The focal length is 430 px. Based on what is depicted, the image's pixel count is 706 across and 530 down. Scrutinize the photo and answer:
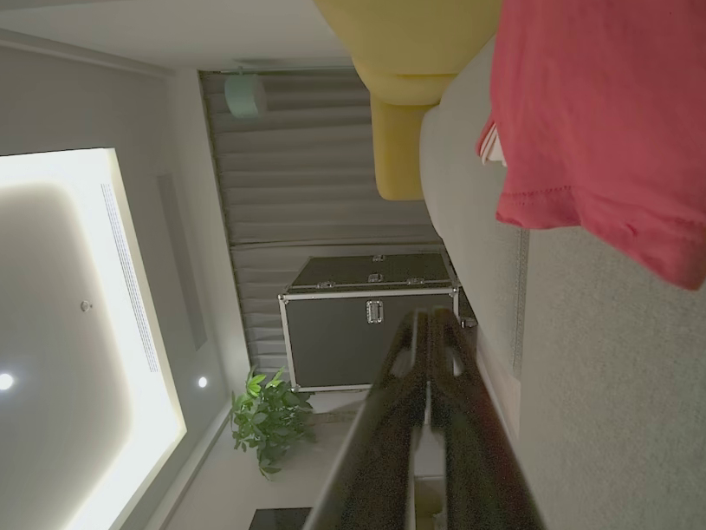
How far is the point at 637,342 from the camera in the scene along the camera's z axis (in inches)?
7.11

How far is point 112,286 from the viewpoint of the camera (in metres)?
3.194

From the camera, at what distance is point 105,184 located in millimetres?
3107

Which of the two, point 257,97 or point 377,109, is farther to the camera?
point 257,97

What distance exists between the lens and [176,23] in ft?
6.947

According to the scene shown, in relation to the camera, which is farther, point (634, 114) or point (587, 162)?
point (587, 162)

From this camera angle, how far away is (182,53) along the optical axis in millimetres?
2888

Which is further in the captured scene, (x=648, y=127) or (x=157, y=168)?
(x=157, y=168)

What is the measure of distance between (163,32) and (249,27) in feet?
1.412

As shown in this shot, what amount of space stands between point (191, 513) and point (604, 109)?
3.645m

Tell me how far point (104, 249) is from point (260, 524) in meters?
2.093

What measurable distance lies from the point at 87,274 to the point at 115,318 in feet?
1.225

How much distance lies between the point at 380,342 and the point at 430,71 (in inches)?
72.84

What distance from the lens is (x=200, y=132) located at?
12.265ft

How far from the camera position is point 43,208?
268.2 cm

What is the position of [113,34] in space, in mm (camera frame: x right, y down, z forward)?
(-1141, -1110, 2289)

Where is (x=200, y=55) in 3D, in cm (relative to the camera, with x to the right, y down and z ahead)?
(-94.7, -132.2, 294.0)

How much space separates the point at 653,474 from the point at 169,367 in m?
3.749

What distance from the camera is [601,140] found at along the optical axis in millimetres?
127

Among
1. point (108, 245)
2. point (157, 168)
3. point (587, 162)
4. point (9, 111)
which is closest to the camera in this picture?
point (587, 162)

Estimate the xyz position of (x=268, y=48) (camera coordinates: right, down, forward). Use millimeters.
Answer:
(-487, -1285, 2711)

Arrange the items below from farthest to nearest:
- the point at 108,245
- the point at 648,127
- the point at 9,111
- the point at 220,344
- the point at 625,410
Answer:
the point at 220,344
the point at 108,245
the point at 9,111
the point at 625,410
the point at 648,127

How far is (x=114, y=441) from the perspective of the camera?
3.093m
